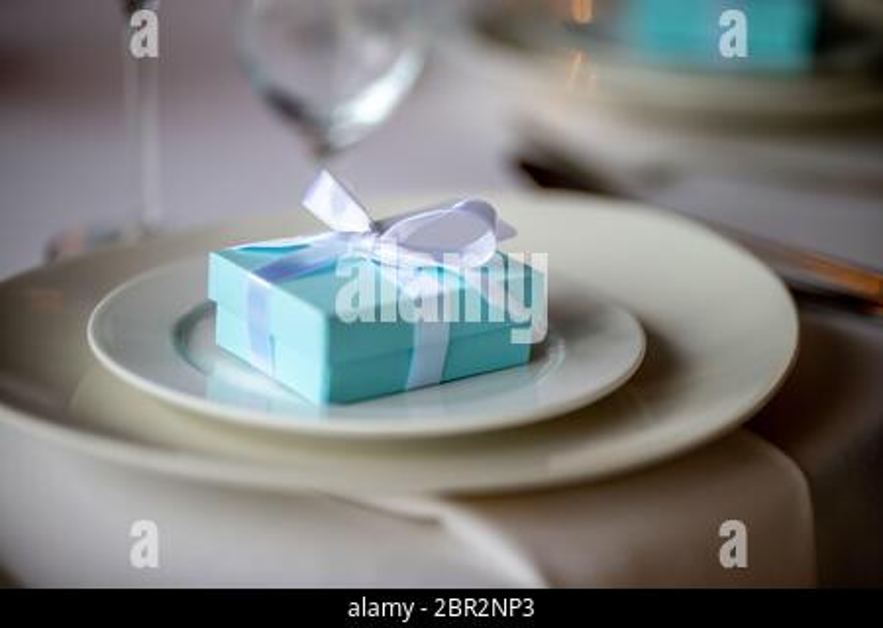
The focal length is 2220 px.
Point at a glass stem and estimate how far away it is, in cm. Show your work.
Location: (144, 132)
Edges: (126, 18), (150, 230)
Apparent span = √((150 − 126)² + (230 − 18)²) = 213 px
Actual span ≈ 9.3 cm
Depth = focal length × actual span / apparent span = 2220 × 9.3 / 213 = 96.9 cm
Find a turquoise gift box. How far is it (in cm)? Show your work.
Location: (365, 326)
Edges: (216, 318), (526, 326)
Apparent span = √((526 − 216)² + (326 − 318)²) = 310 px
Actual span ≈ 9.1 cm
Depth = focal length × actual span / apparent span = 2220 × 9.1 / 310 = 65.2 cm
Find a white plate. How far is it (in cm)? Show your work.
Location: (238, 393)
Edges: (93, 350), (626, 377)
Apparent span = √((626 − 93)² + (377 − 350)²) = 534 px
Actual span ≈ 15.9 cm
Depth = focal length × actual span / apparent span = 2220 × 15.9 / 534 = 66.1 cm
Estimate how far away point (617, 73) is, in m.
1.017
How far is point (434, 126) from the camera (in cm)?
105.7
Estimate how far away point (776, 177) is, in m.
0.952
